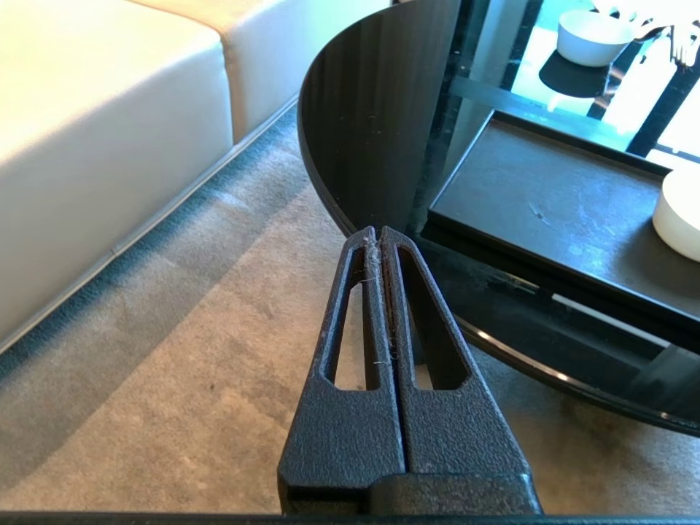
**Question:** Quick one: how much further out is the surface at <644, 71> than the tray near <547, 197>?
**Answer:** about 266 millimetres

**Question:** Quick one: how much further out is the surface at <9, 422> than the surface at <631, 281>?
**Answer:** about 310 millimetres

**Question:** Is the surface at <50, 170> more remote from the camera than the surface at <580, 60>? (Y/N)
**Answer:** N

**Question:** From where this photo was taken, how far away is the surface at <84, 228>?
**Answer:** about 785 millimetres

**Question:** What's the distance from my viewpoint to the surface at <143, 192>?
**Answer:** about 885 millimetres

